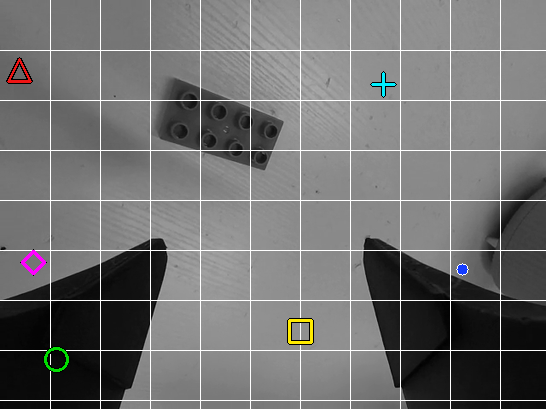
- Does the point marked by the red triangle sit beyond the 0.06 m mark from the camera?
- yes
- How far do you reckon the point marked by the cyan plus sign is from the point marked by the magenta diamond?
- ~0.24 m
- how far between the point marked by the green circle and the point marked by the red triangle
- ~0.13 m
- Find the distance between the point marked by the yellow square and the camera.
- ~0.29 m
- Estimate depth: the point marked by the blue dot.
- ~0.36 m
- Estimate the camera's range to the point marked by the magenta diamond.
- ~0.18 m
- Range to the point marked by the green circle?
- ~0.08 m
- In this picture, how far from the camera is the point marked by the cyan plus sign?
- ~0.22 m
